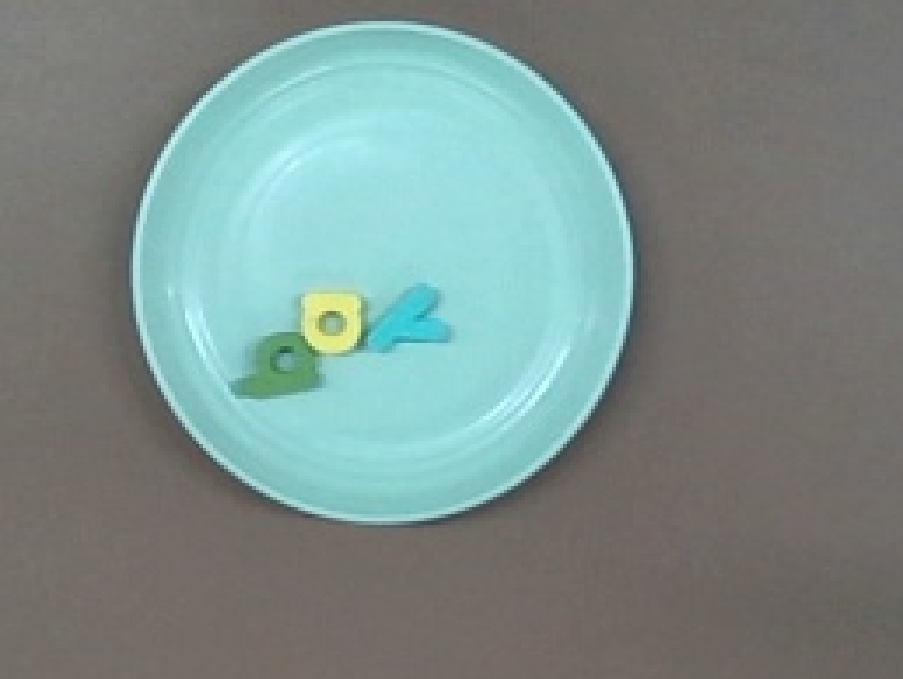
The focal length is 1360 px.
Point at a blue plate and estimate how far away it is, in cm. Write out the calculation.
Pixel: (376, 159)
Opposite edges: (208, 96), (559, 447)
Apparent size = √((559 - 208)² + (447 - 96)²) = 496 px
Physical size ≈ 19.7 cm
Distance from the camera = focal length · physical size / apparent size = 1360 · 19.7 / 496 = 54.0 cm
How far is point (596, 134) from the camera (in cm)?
55.0
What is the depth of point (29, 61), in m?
0.55
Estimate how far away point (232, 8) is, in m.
0.55
